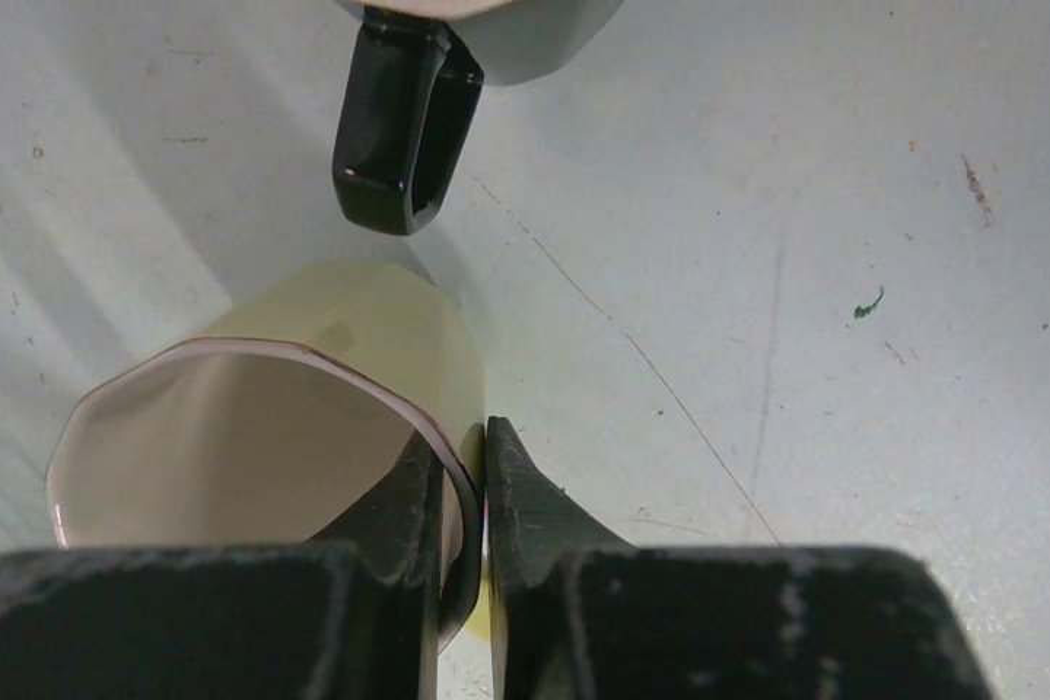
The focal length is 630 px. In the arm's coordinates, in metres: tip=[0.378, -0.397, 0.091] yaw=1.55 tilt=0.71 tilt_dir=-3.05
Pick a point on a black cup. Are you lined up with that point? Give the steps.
Black cup: pixel (414, 73)
Going straight down, the gripper lands at: (496, 365)
Gap right in the image ≈ -0.008 m
Gap up in the image ≈ 0.074 m
Image right, in the arm's axes = (cos(yaw), sin(yaw)) = (cos(1.55), sin(1.55)) = (0.021, 1.000)
Image up, in the arm's axes = (-sin(yaw), cos(yaw)) = (-1.000, 0.021)
Move = gap right · image right + gap up · image up = -0.008 · (0.021, 1.000) + 0.074 · (-1.000, 0.021) = (-0.074, -0.006) m
New position = tip + move = (0.378, -0.397) + (-0.074, -0.006) = (0.304, -0.403) m
Length of the move = √((-0.074)² + (-0.006)²) = 0.074 m
Lined up (within 0.02 m)? 0.074 ≥ 0.02, so no
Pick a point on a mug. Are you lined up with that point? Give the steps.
Mug: pixel (238, 438)
Going straight down, the gripper lands at: (496, 365)
Gap right in the image ≈ -0.055 m
Gap up in the image ≈ -0.002 m
Image right, in the arm's axes = (cos(yaw), sin(yaw)) = (cos(1.55), sin(1.55)) = (0.021, 1.000)
Image up, in the arm's axes = (-sin(yaw), cos(yaw)) = (-1.000, 0.021)
Move = gap right · image right + gap up · image up = -0.055 · (0.021, 1.000) + (-0.002) · (-1.000, 0.021) = (0.001, -0.055) m
New position = tip + move = (0.378, -0.397) + (0.001, -0.055) = (0.379, -0.452) m
Length of the move = √(0.001² + (-0.055)²) = 0.055 m
Lined up (within 0.02 m)? 0.055 ≥ 0.02, so no
